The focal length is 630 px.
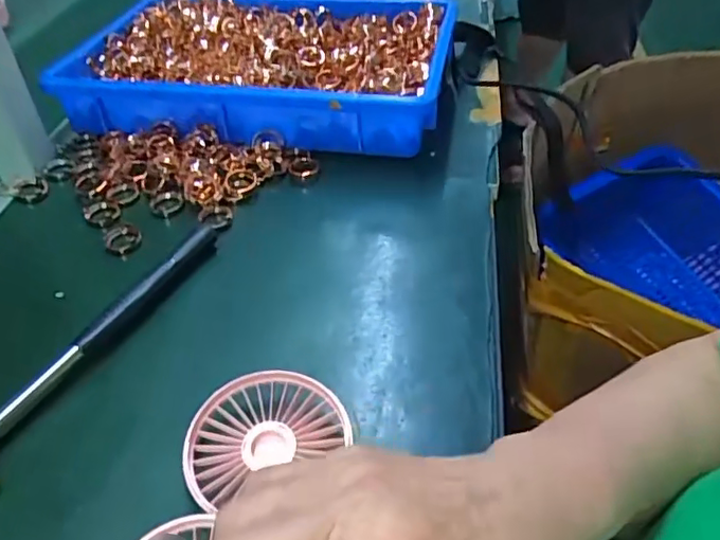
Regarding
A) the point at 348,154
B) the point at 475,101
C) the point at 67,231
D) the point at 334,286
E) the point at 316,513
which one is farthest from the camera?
the point at 475,101

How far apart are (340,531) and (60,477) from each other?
228mm

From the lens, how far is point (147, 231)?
0.487 m

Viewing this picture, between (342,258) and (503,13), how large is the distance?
2296 millimetres

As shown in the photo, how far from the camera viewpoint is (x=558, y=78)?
1.525 metres

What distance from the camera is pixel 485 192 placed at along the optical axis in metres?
0.515

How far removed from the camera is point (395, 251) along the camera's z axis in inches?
18.33

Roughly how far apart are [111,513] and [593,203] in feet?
2.371

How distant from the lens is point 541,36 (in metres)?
1.644

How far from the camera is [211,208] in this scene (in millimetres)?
500

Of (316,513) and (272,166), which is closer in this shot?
(316,513)

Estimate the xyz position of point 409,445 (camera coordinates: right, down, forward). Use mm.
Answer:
(27, 97, 352)

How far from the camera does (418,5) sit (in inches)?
26.14

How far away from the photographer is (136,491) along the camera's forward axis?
1.070 ft

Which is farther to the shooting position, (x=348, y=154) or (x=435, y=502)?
(x=348, y=154)

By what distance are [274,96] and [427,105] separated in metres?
0.126

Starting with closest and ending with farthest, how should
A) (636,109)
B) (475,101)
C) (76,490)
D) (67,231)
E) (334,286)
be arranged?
(76,490), (334,286), (67,231), (475,101), (636,109)

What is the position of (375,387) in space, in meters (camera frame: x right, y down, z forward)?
(0.009, 0.070, 0.377)

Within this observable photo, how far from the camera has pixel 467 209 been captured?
0.503m

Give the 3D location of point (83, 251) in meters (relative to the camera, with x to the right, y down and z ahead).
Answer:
(-0.215, -0.014, 0.479)

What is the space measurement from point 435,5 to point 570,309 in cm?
33.2

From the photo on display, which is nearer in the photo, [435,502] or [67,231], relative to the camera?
[435,502]

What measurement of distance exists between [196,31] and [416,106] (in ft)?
0.937
